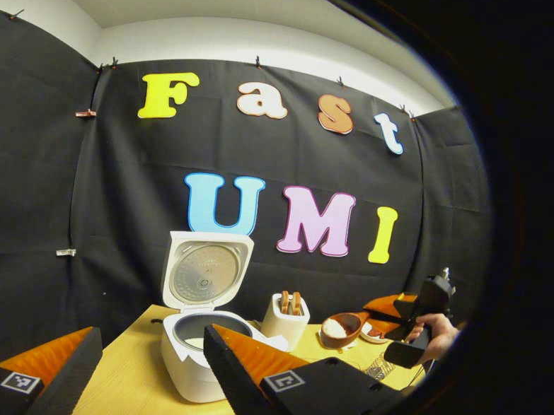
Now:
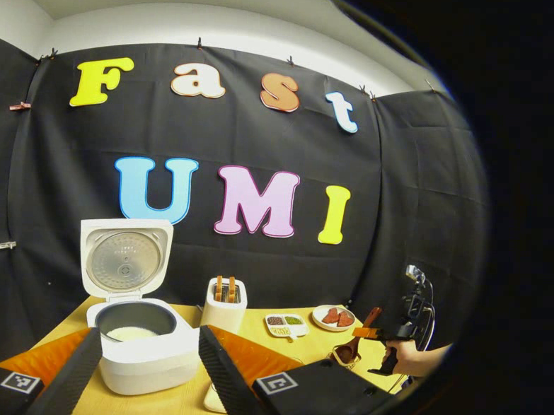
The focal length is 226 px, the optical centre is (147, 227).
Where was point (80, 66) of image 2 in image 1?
[145, 77]
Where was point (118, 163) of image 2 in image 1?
[188, 178]
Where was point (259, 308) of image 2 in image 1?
[317, 323]
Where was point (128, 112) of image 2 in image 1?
[196, 127]
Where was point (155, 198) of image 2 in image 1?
[222, 214]
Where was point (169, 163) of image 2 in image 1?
[238, 181]
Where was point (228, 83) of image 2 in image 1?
[289, 104]
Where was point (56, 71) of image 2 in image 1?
[120, 80]
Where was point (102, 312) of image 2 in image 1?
[179, 322]
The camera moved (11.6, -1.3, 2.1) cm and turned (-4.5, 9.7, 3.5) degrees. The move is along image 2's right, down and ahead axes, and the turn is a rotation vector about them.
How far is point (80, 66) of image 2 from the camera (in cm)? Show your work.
Match in image 1: (145, 77)
Lens distortion: too large to triangulate
Depth ≈ 82.1 cm
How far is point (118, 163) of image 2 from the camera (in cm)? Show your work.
Match in image 1: (188, 178)
Lens distortion: too large to triangulate
Depth ≈ 87.1 cm
